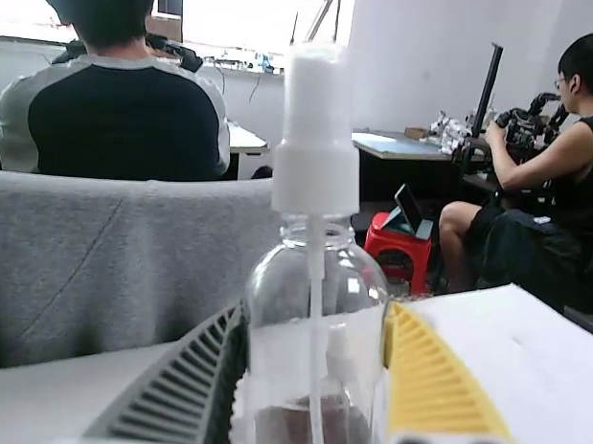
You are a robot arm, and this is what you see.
The spot at pixel (404,106): more than 4.7m from the lens or not?
no
Camera distance of the spot at pixel (19,195)? Answer in m.
0.43m
The spot at pixel (71,362) from the spot at pixel (422,38), distance? Answer in m.
2.41m
Tell me the depth offset from the spot at pixel (71,362) to the spot at pixel (166,120). Answer in m.
0.38m
Of the spot at pixel (552,250) and the spot at pixel (347,33), which has the smaller depth?
the spot at pixel (552,250)
Estimate the distance from the camera to the spot at pixel (422,38). Answer in m.
2.38m
